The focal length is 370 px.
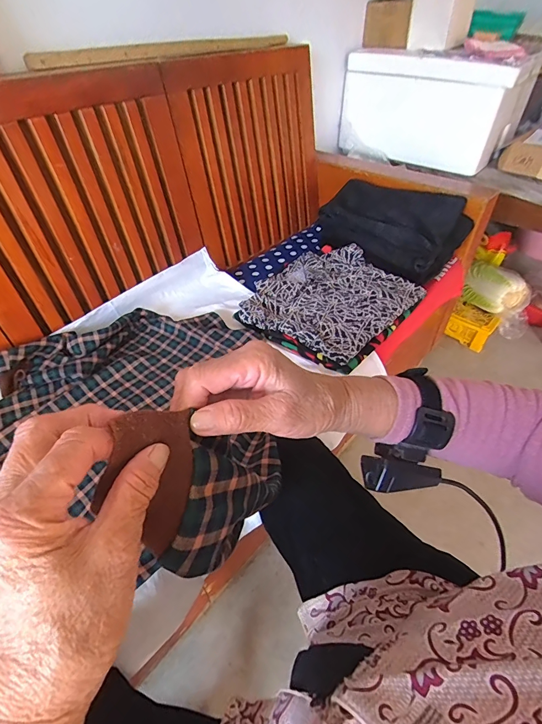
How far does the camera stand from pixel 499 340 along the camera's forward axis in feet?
4.225

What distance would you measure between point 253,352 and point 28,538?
154 mm

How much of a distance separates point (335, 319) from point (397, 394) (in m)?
0.499

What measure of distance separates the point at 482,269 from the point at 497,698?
4.409 feet

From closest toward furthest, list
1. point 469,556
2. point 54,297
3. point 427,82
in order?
1. point 54,297
2. point 469,556
3. point 427,82

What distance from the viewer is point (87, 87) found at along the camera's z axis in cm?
65.5

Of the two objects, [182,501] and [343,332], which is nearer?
[182,501]

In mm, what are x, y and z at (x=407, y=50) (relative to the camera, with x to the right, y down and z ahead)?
(443, -1009, 1186)

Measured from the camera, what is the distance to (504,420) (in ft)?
1.026

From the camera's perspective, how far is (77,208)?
70.4cm

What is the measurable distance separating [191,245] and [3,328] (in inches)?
17.47

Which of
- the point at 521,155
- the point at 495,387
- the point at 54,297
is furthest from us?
the point at 521,155

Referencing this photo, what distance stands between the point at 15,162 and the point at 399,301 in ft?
2.497

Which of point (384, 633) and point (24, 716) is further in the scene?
point (384, 633)

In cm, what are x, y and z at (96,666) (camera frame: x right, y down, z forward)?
(-7.2, 12.5, 15.1)

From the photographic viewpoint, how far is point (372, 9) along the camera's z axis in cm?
119.7

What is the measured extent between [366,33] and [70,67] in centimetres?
108.4

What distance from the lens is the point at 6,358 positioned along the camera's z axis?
0.663 metres

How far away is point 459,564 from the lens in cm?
42.2

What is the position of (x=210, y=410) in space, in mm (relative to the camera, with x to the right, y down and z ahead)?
(-39, 31, 236)

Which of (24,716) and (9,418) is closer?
(24,716)

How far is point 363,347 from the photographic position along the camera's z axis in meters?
0.720

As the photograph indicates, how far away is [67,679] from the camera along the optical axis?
14.3cm
